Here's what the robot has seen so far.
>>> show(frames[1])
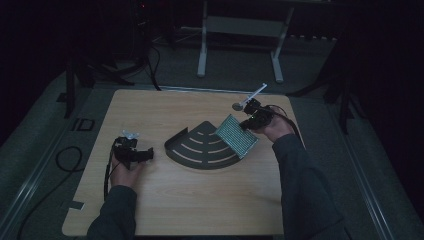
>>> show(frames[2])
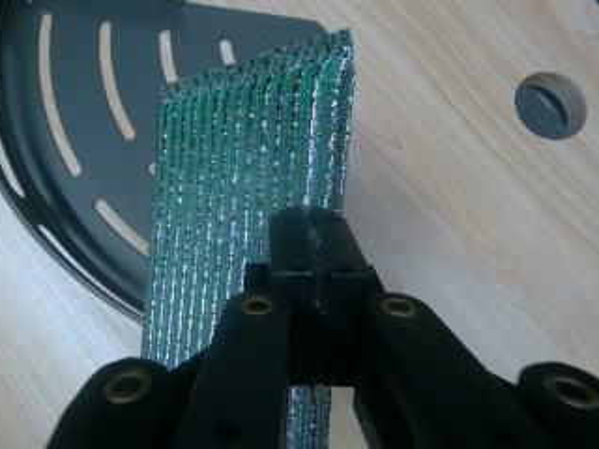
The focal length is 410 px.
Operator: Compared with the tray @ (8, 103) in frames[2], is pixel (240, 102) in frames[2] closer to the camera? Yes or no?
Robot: yes
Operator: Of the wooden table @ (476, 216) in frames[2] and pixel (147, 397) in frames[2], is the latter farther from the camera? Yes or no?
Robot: no
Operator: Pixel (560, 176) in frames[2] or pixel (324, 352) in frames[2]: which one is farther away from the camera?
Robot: pixel (560, 176) in frames[2]
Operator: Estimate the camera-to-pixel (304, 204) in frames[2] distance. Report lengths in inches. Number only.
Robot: 4.6
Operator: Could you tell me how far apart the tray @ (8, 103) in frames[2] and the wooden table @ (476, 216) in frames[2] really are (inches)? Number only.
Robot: 12.1
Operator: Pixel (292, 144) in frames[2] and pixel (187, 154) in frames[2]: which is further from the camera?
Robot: pixel (187, 154) in frames[2]
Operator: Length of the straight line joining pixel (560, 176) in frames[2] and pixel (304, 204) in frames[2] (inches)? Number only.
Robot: 9.4
